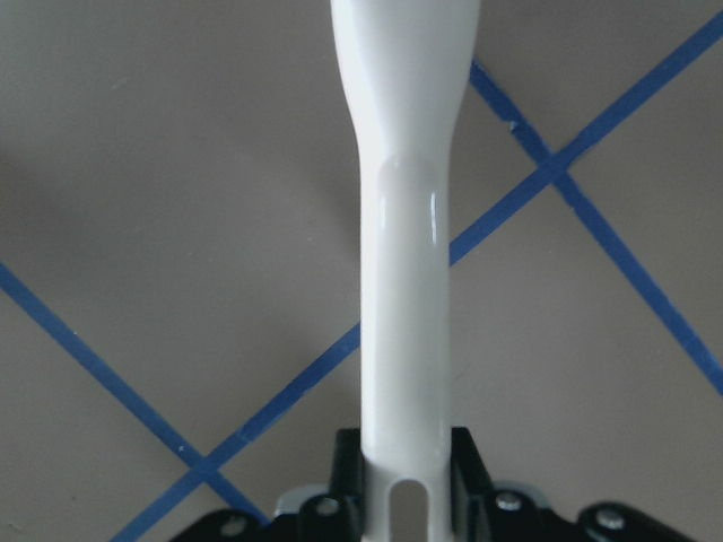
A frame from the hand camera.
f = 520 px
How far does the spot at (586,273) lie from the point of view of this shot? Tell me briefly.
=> The spot at (586,273) is at a depth of 10.5 inches.
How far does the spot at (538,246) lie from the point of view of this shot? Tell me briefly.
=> The spot at (538,246) is at a depth of 10.3 inches.
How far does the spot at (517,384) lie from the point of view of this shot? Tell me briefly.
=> The spot at (517,384) is at a depth of 10.8 inches.
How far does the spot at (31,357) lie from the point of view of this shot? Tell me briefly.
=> The spot at (31,357) is at a depth of 10.4 inches.
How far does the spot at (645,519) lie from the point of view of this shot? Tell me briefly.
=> The spot at (645,519) is at a depth of 4.1 inches.
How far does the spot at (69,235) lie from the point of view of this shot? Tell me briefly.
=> The spot at (69,235) is at a depth of 10.0 inches.
